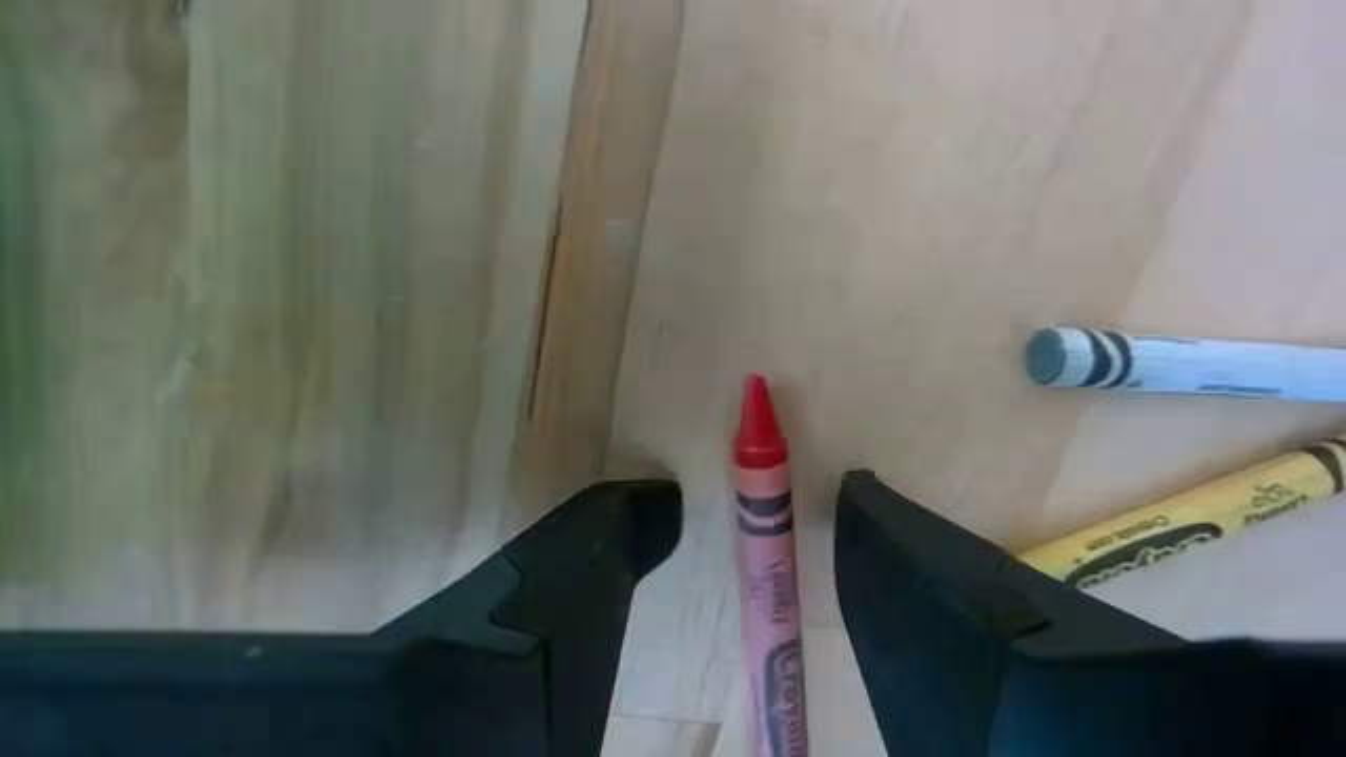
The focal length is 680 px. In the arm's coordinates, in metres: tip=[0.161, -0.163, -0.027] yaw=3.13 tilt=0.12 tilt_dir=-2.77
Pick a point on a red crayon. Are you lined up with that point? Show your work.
Red crayon: pixel (762, 568)
Going straight down, the gripper lands at: (740, 502)
Gap right in the picture ~ 0.000 m
Gap up in the picture ~ -0.001 m
Picture right, in the arm's axes = (cos(yaw), sin(yaw)) = (cos(3.13), sin(3.13)) = (-1.000, 0.012)
Picture up, in the arm's axes = (-sin(yaw), cos(yaw)) = (-0.012, -1.000)
Move = gap right * picture right + gap up * picture up = 0.000 * (-1.000, 0.012) + (-0.001) * (-0.012, -1.000) = (0.000, 0.001) m
New position = tip + move = (0.161, -0.163) + (0.000, 0.001) = (0.161, -0.162) m
Length of the move = sqrt(0.000**2 + 0.001**2) = 0.001 m
Lined up (within 0.02 m)? 0.001 < 0.02, so yes
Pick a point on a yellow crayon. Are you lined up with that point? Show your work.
Yellow crayon: pixel (1189, 522)
Going straight down, the gripper lands at: (740, 502)
Gap right in the picture ~ 0.064 m
Gap up in the picture ~ 0.001 m
Picture right, in the arm's axes = (cos(yaw), sin(yaw)) = (cos(3.13), sin(3.13)) = (-1.000, 0.012)
Picture up, in the arm's axes = (-sin(yaw), cos(yaw)) = (-0.012, -1.000)
Move = gap right * picture right + gap up * picture up = 0.064 * (-1.000, 0.012) + 0.001 * (-0.012, -1.000) = (-0.064, 0.000) m
New position = tip + move = (0.161, -0.163) + (-0.064, 0.000) = (0.097, -0.163) m
Length of the move = sqrt((-0.064)**2 + 0.000**2) = 0.064 m
Lined up (within 0.02 m)? 0.064 >= 0.02, so no
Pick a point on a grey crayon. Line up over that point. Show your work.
Grey crayon: pixel (1189, 364)
Going straight down, the gripper lands at: (740, 502)
Gap right in the picture ~ 0.058 m
Gap up in the picture ~ 0.026 m
Picture right, in the arm's axes = (cos(yaw), sin(yaw)) = (cos(3.13), sin(3.13)) = (-1.000, 0.012)
Picture up, in the arm's axes = (-sin(yaw), cos(yaw)) = (-0.012, -1.000)
Move = gap right * picture right + gap up * picture up = 0.058 * (-1.000, 0.012) + 0.026 * (-0.012, -1.000) = (-0.058, -0.025) m
New position = tip + move = (0.161, -0.163) + (-0.058, -0.025) = (0.103, -0.188) m
Length of the move = sqrt((-0.058)**2 + (-0.025)**2) = 0.063 m
Lined up before moving (within 0.02 m)? 0.063 >= 0.02, so no
